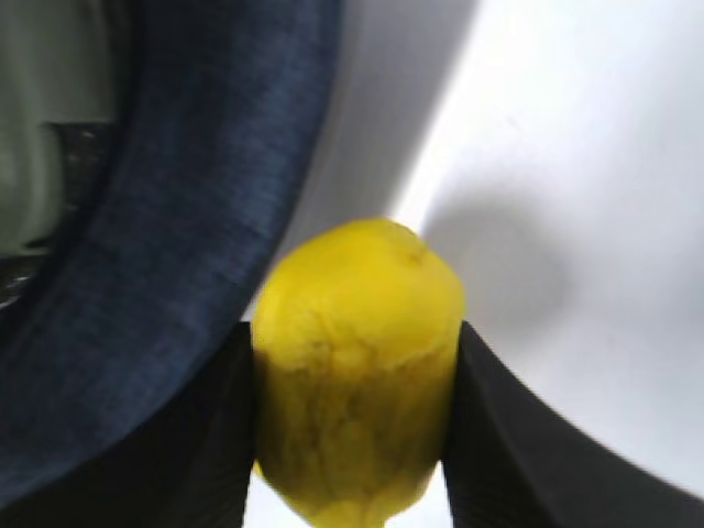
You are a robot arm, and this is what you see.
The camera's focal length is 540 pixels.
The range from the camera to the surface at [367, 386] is 9.2 centimeters.
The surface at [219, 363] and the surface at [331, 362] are 2.2 centimeters apart.
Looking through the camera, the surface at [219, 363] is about 9.8 centimeters away.
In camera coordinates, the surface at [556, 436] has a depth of 7.5 centimeters.
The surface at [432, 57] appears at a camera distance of 16.5 centimeters.
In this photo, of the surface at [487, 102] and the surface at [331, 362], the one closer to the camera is the surface at [331, 362].
